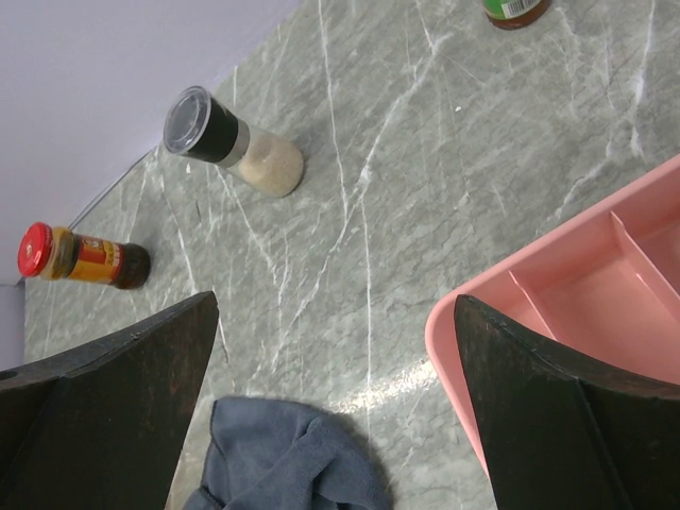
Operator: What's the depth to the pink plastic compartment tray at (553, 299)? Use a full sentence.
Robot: Seen from the camera, the pink plastic compartment tray at (553, 299) lies at a depth of 11.3 inches.
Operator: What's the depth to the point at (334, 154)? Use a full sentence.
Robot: Seen from the camera, the point at (334, 154) lies at a depth of 17.0 inches.
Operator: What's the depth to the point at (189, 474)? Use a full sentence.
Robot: Seen from the camera, the point at (189, 474) lies at a depth of 17.9 inches.
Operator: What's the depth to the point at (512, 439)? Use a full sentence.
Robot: Seen from the camera, the point at (512, 439) lies at a depth of 3.8 inches.
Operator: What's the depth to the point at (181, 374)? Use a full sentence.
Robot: Seen from the camera, the point at (181, 374) lies at a depth of 4.7 inches.
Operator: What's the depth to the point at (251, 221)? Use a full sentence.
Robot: Seen from the camera, the point at (251, 221) lies at a depth of 18.9 inches.
